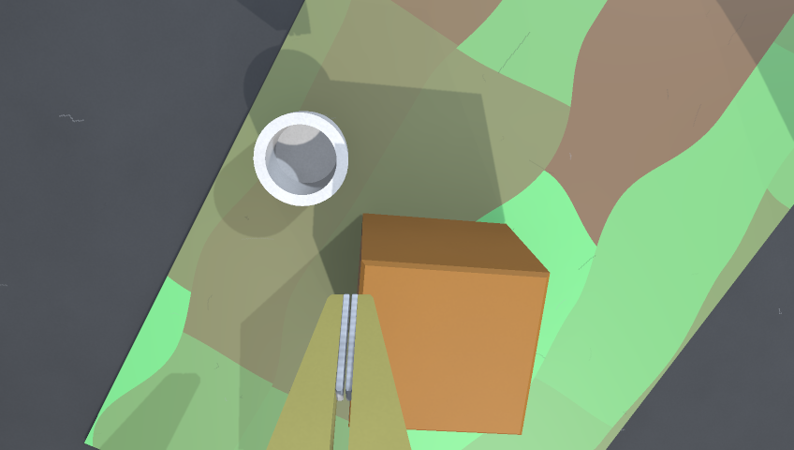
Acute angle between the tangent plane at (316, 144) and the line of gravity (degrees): 90
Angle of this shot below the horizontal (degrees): 74
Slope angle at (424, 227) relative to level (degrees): 90
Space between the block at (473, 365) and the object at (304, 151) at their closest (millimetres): 16
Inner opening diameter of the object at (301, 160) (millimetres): 24
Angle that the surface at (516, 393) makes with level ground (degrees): 0
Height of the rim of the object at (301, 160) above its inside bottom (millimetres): 17
